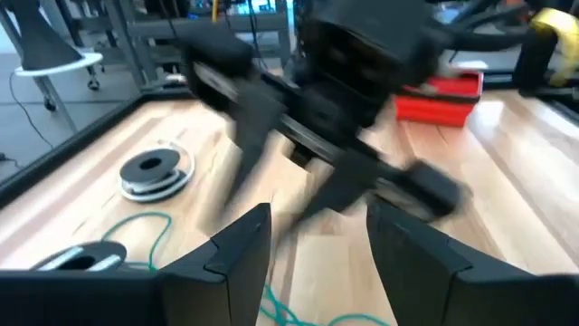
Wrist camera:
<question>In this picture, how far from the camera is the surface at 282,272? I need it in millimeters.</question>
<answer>approximately 244 mm</answer>
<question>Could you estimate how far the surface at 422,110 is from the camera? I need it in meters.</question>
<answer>approximately 0.427 m</answer>
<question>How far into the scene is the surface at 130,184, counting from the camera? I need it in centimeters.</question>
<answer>approximately 31.8 cm</answer>
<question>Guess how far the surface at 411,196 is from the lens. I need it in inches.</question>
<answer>approximately 6.5 in</answer>
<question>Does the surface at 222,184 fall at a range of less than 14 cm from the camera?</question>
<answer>no</answer>
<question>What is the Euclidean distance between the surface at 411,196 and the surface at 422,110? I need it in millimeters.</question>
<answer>approximately 304 mm</answer>
